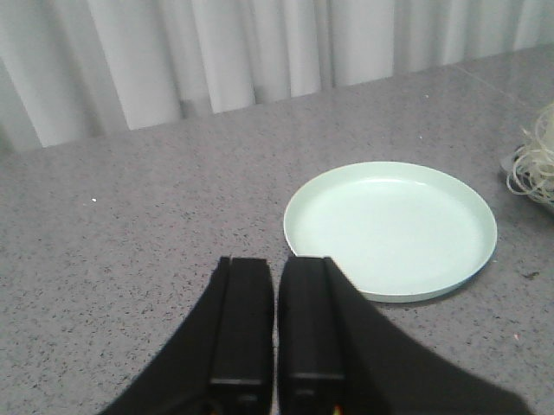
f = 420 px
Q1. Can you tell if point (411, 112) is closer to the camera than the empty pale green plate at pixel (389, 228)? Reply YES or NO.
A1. NO

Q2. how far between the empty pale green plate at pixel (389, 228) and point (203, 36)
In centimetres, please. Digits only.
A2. 39.7

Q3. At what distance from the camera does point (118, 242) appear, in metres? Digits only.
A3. 0.443

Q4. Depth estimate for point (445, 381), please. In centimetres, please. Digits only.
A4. 6.4

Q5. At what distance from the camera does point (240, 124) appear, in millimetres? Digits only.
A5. 642

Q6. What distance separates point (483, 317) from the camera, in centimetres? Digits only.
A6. 31.5

